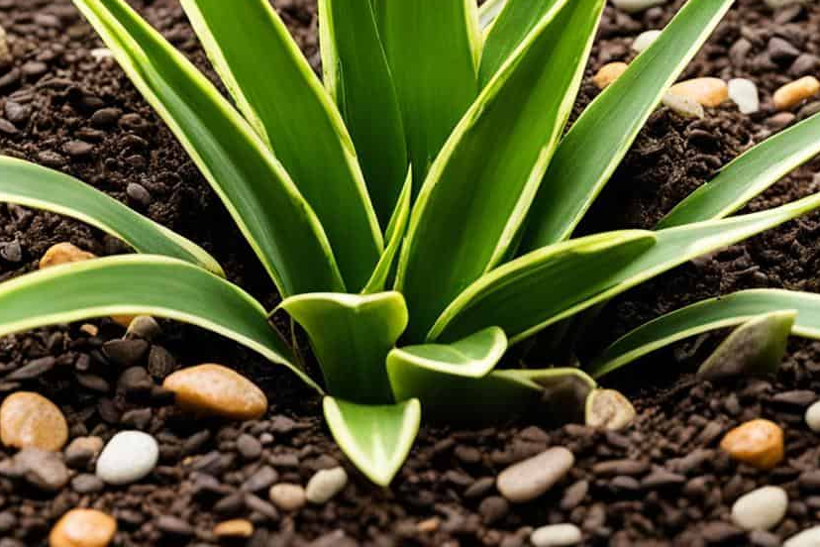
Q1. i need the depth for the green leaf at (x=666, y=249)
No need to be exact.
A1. 69 centimeters.

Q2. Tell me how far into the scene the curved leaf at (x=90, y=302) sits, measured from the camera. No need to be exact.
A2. 67 centimeters.

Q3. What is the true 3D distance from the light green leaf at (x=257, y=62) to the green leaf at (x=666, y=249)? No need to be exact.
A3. 13 centimeters.

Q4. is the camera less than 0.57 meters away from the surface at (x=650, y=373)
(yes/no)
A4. No.

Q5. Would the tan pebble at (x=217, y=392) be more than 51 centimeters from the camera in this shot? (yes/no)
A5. Yes.

